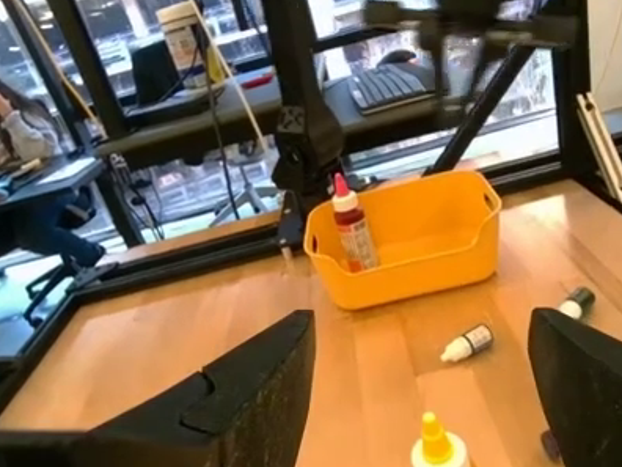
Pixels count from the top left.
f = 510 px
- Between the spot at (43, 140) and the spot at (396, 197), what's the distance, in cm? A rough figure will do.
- About 232 centimetres apart.
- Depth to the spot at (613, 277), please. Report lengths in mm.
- 461 millimetres or so.
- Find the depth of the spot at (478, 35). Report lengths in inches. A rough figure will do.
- Around 17 inches.
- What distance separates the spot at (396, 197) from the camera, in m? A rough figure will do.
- Roughly 0.61 metres.
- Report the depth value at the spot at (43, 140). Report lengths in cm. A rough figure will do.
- 248 centimetres from the camera.
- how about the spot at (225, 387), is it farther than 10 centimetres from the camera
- no
